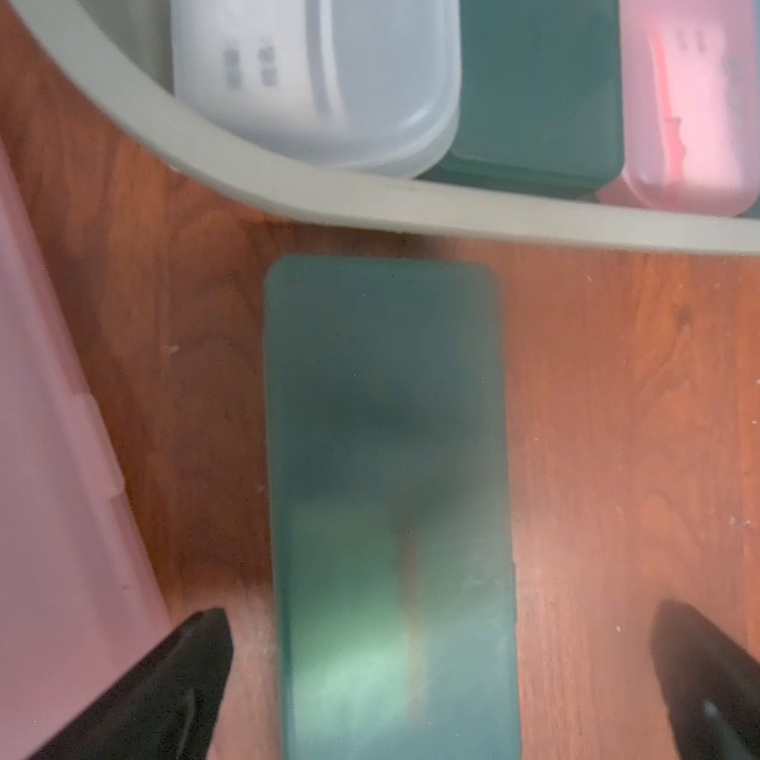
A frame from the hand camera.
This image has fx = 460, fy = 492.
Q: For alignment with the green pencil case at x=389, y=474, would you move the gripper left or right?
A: left
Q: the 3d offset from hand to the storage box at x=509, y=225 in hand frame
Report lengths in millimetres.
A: right by 13, up by 68 and forward by 38
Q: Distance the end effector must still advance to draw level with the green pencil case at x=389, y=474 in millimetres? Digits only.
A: 41
